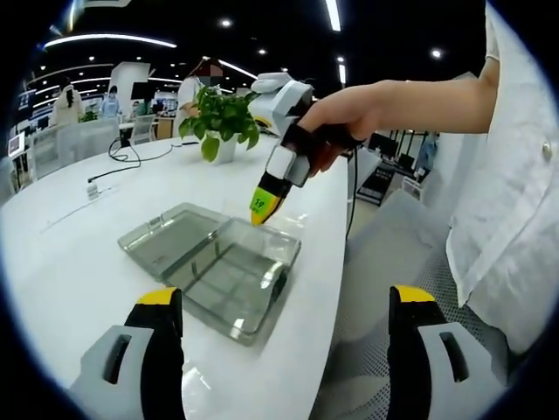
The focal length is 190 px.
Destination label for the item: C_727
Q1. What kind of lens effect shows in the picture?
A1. Wide-angle, fisheye-like distortion

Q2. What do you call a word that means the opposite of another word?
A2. An antonym

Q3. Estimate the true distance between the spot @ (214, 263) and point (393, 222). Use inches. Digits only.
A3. 11.7

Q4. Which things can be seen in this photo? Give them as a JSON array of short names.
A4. ["clear grey plastic case", "white table", "potted plant", "hand holding a gripper device", "black cable", "grey chair", "people in the background", "ceiling lights"]

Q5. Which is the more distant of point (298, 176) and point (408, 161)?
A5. point (408, 161)

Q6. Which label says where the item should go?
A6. C_727

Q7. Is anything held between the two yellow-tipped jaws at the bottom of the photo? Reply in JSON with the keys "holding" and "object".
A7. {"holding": false, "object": null}

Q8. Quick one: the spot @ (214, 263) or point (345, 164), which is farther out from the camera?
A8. point (345, 164)

